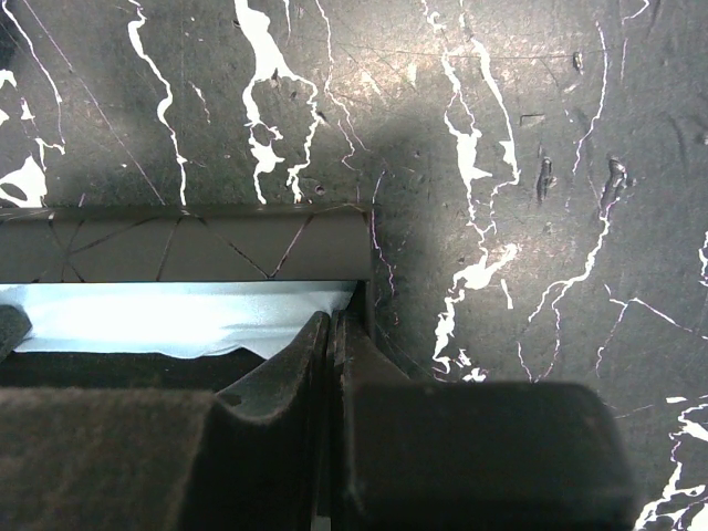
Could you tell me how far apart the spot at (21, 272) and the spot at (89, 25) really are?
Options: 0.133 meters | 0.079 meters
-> 0.079 meters
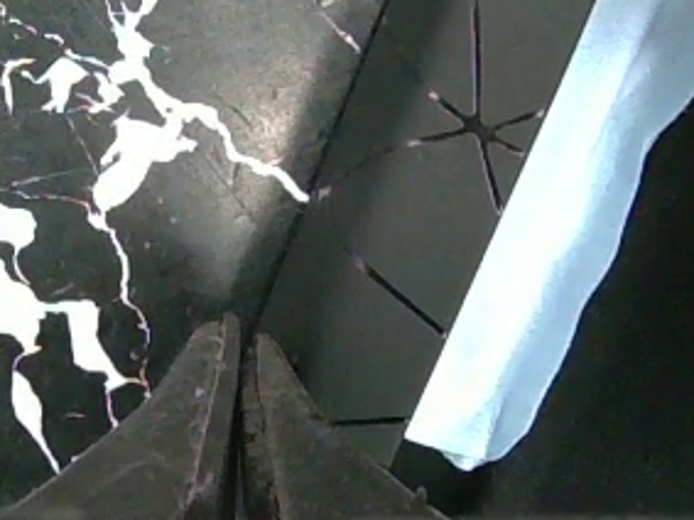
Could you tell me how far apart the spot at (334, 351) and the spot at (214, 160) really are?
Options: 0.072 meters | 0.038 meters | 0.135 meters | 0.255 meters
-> 0.038 meters
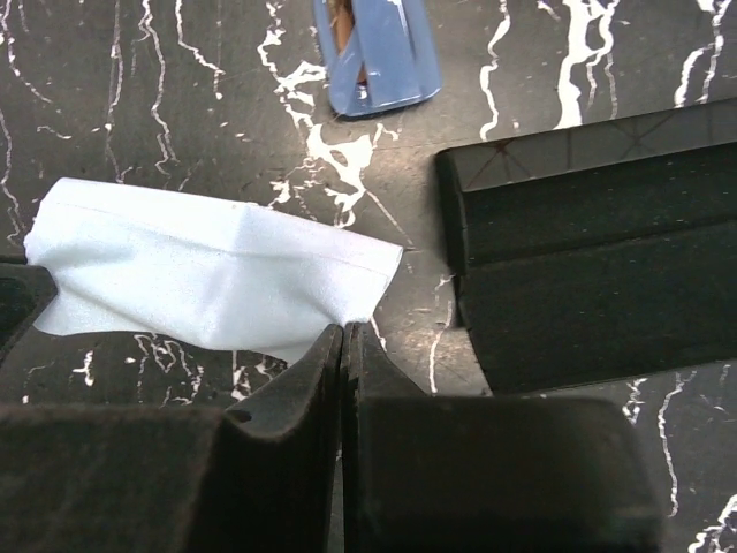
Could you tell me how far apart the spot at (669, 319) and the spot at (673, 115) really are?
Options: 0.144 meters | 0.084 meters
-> 0.084 meters
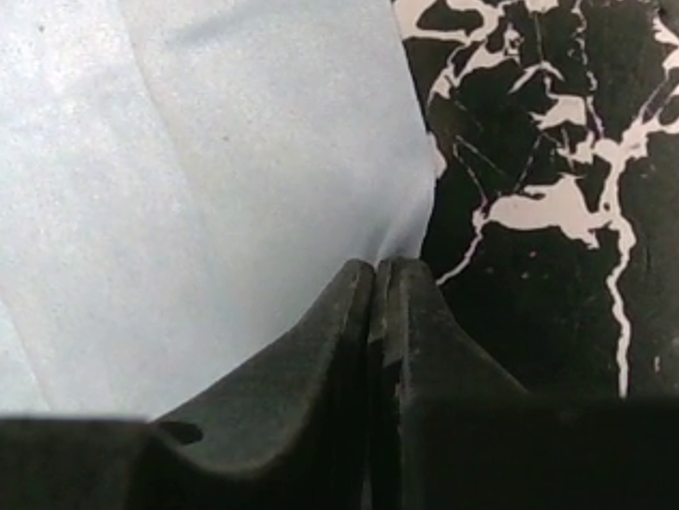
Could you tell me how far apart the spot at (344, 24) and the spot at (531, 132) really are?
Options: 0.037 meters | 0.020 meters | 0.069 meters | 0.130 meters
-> 0.037 meters
